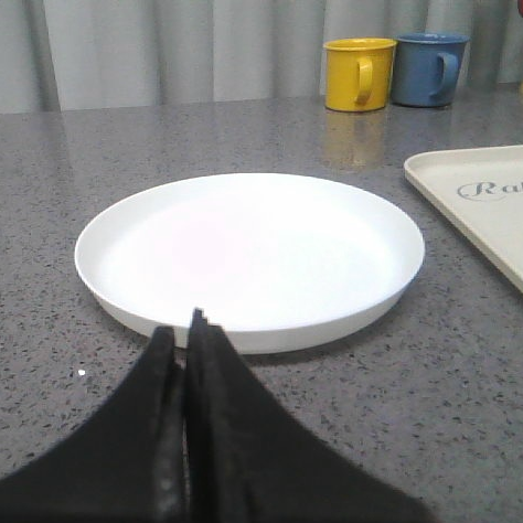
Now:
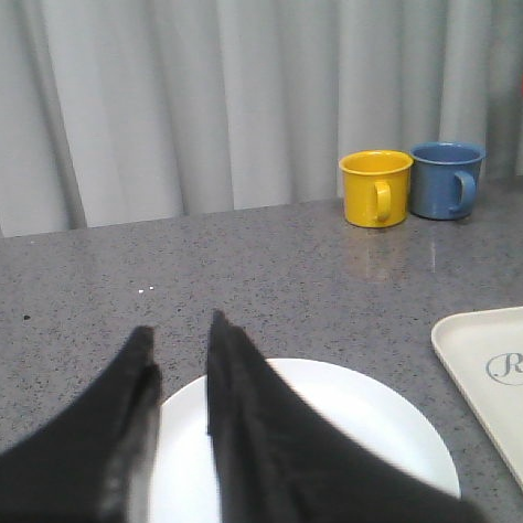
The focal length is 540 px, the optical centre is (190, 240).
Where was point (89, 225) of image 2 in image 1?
[63, 108]
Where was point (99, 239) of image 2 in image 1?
[73, 120]
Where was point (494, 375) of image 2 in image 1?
[465, 195]
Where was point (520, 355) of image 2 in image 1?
[491, 183]
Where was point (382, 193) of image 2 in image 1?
[364, 68]
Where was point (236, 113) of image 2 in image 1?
out of view
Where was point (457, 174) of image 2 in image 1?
[440, 55]
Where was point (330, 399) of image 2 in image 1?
[297, 207]
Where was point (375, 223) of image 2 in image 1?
[356, 106]
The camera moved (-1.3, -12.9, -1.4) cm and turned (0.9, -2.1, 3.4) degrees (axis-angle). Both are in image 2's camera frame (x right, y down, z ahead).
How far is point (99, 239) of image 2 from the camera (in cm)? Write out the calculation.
Match in image 1: (73, 120)
Lens distortion: small
Without the rotation = (73, 120) rotated by (-0.9, 2.1, -3.4) degrees = (87, 136)
Disparity in y = 136 - 239 = -103 px
Pixels from centre = 136 - 240 = -104 px
Depth = (focal length * move down - pixels from centre * move ahead) / disparity = (540 * (-12.9) - (-104) * (-1.4)) / (-103) = (-6966 - 145.6) / (-103) = -7111.6 / (-103) = 69.0 cm
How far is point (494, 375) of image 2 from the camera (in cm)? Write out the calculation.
Match in image 1: (465, 195)
Lens distortion: small
Without the rotation = (465, 195) rotated by (-0.9, 2.1, -3.4) degrees = (487, 186)
Disparity in y = 186 - 375 = -189 px
Pixels from centre = 186 - 240 = -54 px
Depth = (focal length * move down - pixels from centre * move ahead) / disparity = (540 * (-12.9) - (-54) * (-1.4)) / (-189) = (-6966 - 75.6) / (-189) = -7041.6 / (-189) = 37.3 cm
